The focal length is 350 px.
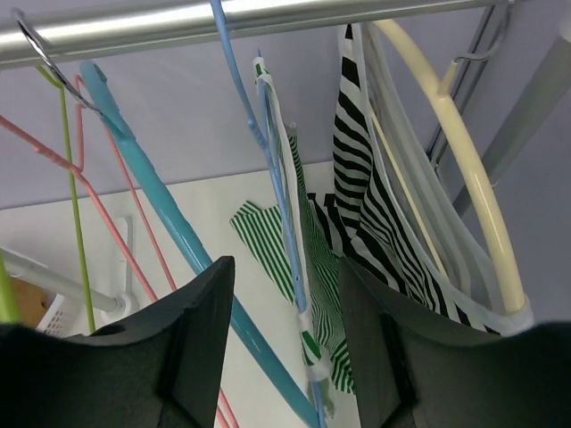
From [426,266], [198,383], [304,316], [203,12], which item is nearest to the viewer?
[198,383]

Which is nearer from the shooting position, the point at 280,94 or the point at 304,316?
the point at 304,316

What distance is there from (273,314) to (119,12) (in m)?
0.52

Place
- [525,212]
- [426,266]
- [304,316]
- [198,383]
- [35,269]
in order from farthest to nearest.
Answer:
[525,212] > [35,269] > [426,266] > [304,316] > [198,383]

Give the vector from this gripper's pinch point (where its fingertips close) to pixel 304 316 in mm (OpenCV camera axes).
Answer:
(12, 44, 75)

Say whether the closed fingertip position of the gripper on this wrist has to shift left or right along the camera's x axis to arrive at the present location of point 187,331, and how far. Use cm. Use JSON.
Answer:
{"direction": "left", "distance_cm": 2.2}

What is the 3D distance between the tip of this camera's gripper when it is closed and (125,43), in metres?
0.12

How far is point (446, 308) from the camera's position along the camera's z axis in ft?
0.93

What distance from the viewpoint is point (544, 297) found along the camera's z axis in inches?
17.90

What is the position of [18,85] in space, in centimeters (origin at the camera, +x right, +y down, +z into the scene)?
(-37.9, -18.6, 48.3)

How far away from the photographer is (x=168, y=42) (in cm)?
15.2

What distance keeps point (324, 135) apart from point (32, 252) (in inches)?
24.92

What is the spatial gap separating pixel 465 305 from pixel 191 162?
0.57 metres

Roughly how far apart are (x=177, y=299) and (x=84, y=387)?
0.161ft

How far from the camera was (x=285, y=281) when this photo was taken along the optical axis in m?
0.62

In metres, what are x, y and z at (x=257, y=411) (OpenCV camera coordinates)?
(-0.049, 0.299, 0.536)

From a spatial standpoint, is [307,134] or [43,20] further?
[307,134]

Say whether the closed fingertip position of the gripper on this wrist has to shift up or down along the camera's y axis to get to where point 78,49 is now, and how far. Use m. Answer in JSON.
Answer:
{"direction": "up", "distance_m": 0.094}

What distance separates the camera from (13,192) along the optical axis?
0.71 metres

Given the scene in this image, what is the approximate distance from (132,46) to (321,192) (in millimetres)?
560

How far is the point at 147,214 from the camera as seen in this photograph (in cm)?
71.6

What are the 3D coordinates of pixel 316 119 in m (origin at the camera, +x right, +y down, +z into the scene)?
(0.048, -0.174, 0.620)

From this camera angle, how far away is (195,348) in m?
0.09

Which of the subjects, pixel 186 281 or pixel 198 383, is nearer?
pixel 198 383

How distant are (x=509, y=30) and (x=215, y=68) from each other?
0.39m

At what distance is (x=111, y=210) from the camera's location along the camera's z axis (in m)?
0.73

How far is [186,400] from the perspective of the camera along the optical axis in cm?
8.0
